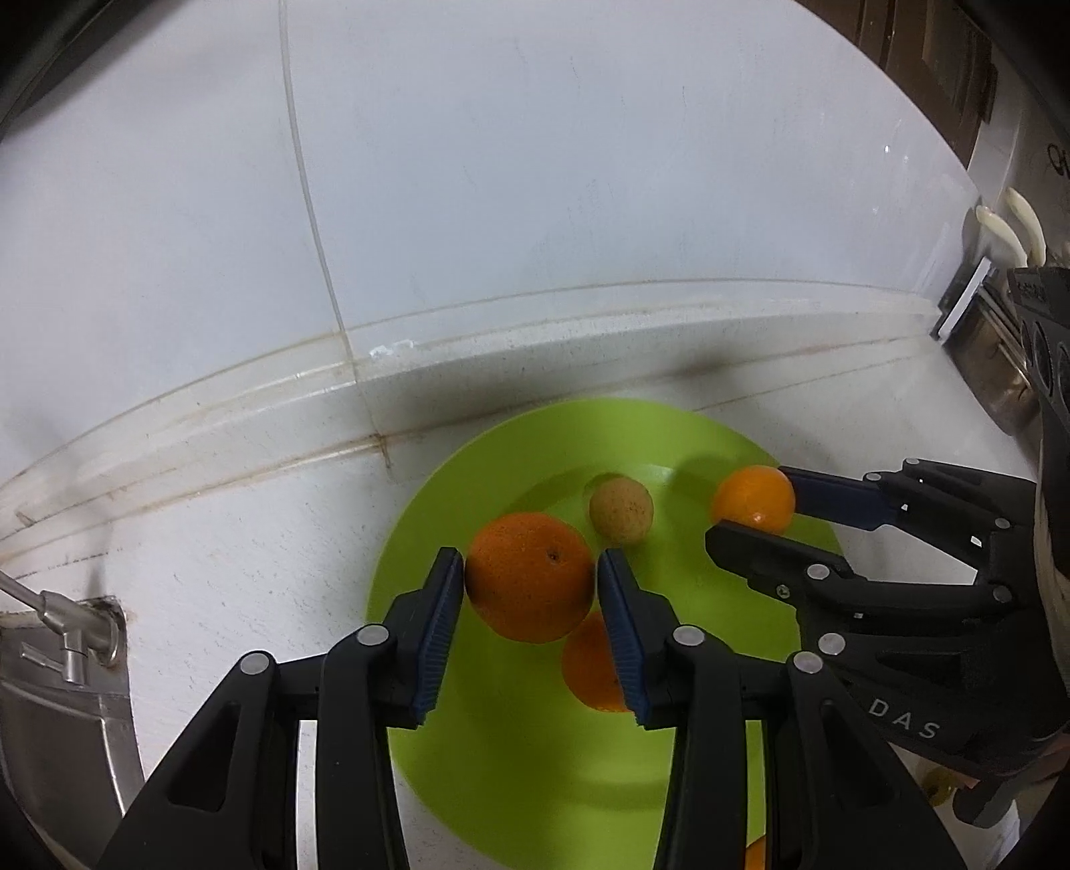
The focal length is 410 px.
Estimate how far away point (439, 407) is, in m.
0.200
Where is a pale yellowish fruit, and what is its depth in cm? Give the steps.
Location: (620, 511)
Edge pixels: (588, 510), (654, 510)
Span in the image = 654 - 588 = 66 px
True span ≈ 2.7 cm
Depth = focal length * true span / span in the image = 410 * 2.7 / 66 = 16.8 cm
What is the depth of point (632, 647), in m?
0.073
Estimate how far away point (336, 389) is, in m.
0.170
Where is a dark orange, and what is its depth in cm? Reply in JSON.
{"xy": [530, 585], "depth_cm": 9.7}
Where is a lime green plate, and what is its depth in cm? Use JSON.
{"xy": [507, 775], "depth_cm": 11.2}
